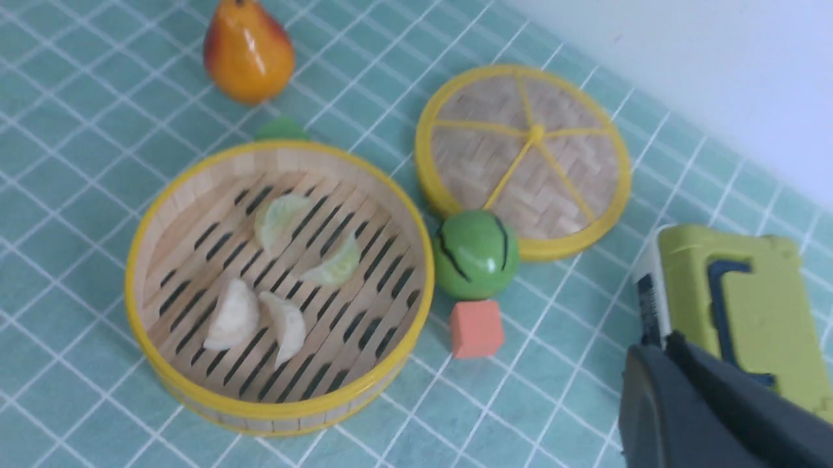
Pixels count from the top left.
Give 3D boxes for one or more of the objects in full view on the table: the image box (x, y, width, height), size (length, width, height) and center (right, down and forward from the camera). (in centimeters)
- green object: [433, 211, 86, 89]; [6.1, 6.1, 7.6]; [4.4, 2.5, 48.1] cm
- bamboo steamer basket: [126, 141, 308, 295]; [21.5, 20.6, 6.9]; [-9.7, 4.0, 45.5] cm
- pink block: [450, 300, 55, 59]; [3.9, 3.7, 3.3]; [4.7, 8.0, 48.0] cm

